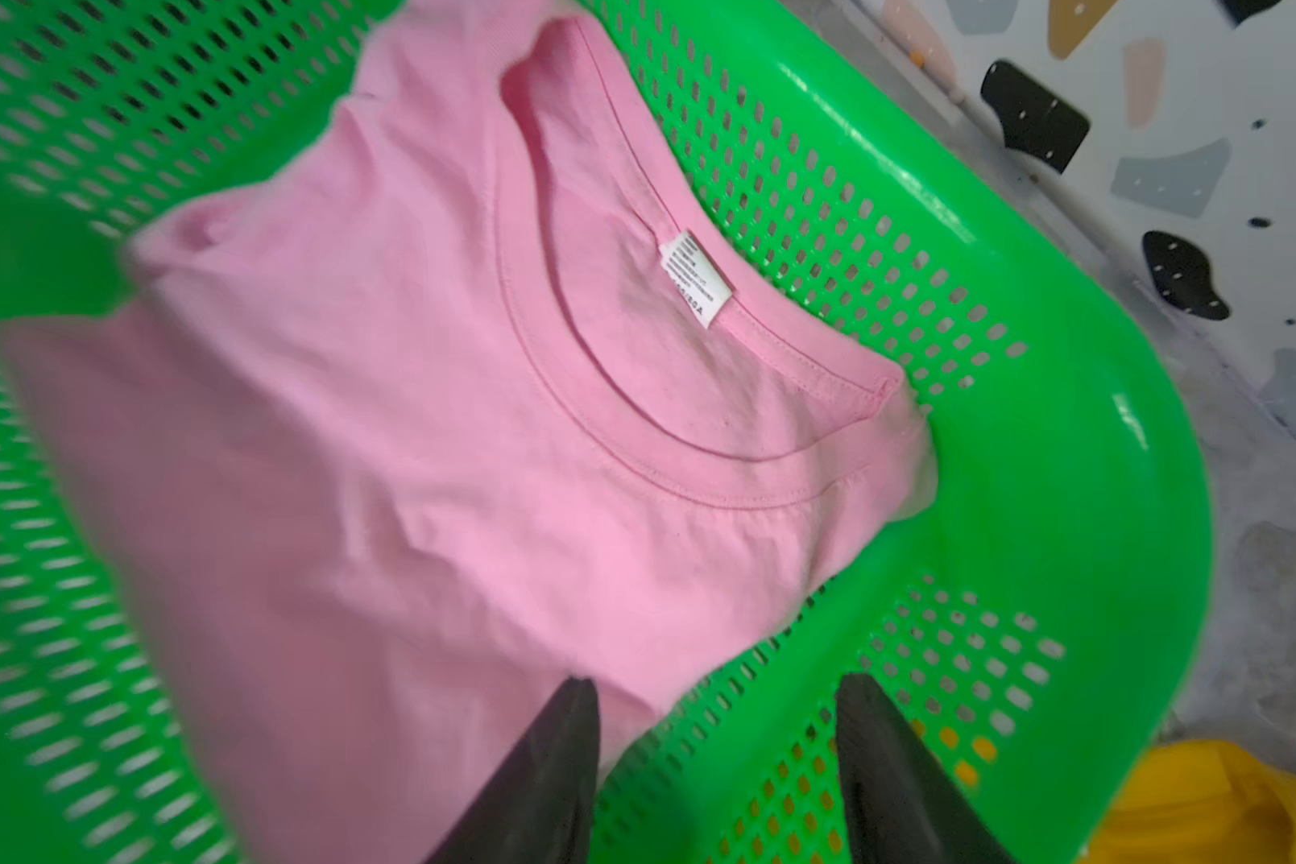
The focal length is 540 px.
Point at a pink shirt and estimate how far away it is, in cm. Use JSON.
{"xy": [428, 473], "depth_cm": 19.2}
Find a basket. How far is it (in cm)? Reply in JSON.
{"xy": [160, 40], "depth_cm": 18.4}
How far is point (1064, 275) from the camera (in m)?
0.143
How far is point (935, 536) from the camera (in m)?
0.204
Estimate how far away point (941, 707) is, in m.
0.152
